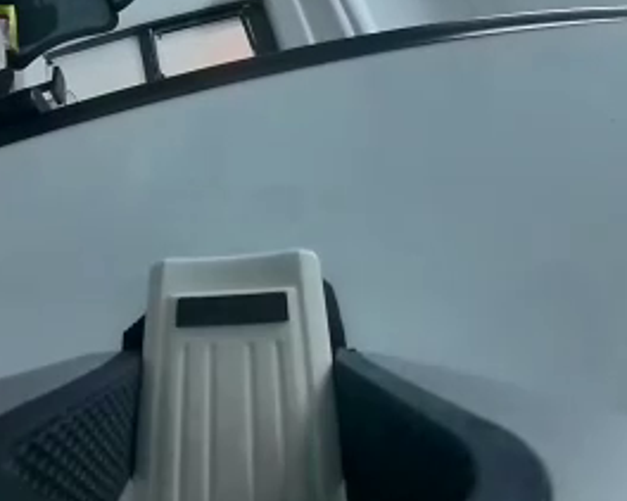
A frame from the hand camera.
distance from camera to the pale grey ribbed plastic eraser seen at (231,492) - 82 millimeters
the spot at (93,267) depth value - 132 millimeters
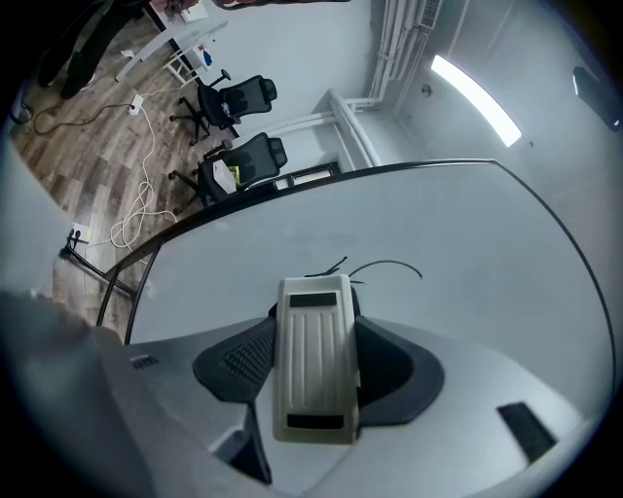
distance from camera to the eraser seen at (313,355) - 78 millimeters
the spot at (286,339) depth value - 84 millimeters
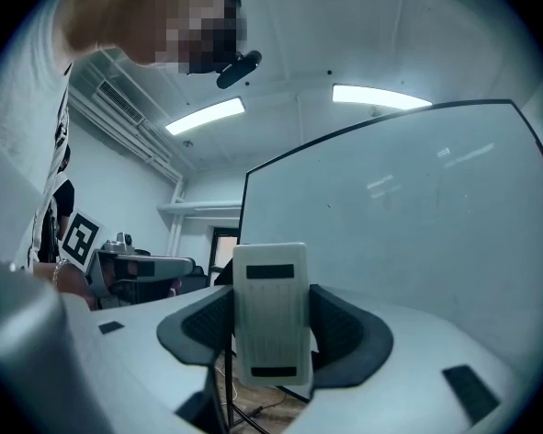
distance from camera to the spot at (258,115) - 1899 millimeters
the white rectangular plastic eraser seen at (270,284) depth value - 83 millimeters
